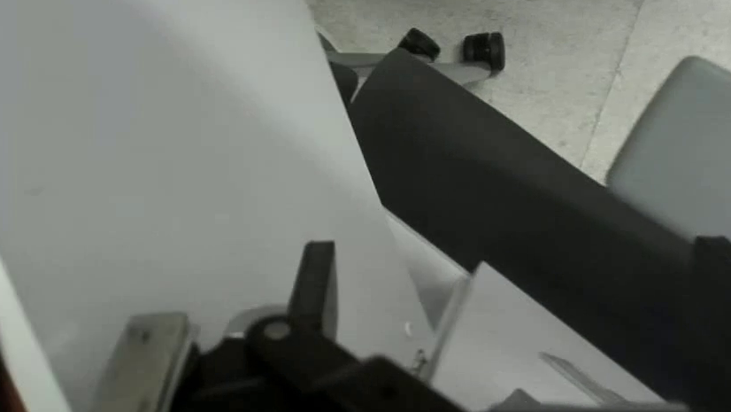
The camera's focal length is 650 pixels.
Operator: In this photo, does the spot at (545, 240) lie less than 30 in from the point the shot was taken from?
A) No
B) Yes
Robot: B
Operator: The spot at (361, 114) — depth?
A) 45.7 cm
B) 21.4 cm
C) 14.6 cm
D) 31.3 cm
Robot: A
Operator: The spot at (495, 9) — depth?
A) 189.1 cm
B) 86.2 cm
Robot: B
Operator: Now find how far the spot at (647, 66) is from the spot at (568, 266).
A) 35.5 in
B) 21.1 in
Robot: B
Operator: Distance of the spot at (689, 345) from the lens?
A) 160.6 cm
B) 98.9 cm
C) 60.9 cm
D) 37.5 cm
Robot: D
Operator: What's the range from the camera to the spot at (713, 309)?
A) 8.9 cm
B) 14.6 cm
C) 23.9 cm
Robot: B
